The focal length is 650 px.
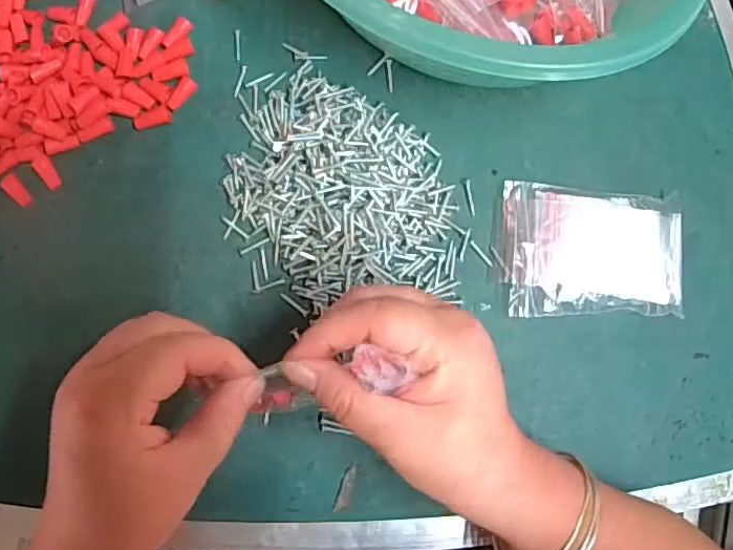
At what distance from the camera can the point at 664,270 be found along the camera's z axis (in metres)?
0.361

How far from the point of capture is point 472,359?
0.835 feet

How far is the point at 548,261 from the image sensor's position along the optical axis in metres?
0.355

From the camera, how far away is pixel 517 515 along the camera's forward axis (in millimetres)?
275

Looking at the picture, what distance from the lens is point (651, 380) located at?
36.5cm

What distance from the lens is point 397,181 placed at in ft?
1.159

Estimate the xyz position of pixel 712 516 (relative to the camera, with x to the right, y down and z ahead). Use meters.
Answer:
(0.312, 0.207, 0.475)

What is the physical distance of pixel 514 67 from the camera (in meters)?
0.289

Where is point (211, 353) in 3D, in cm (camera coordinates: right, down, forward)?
(-6.0, 3.1, 24.7)

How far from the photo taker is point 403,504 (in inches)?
13.57

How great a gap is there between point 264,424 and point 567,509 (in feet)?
0.555

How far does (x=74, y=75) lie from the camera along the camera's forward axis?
13.72 inches

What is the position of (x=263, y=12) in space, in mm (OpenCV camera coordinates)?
(-60, -165, 378)
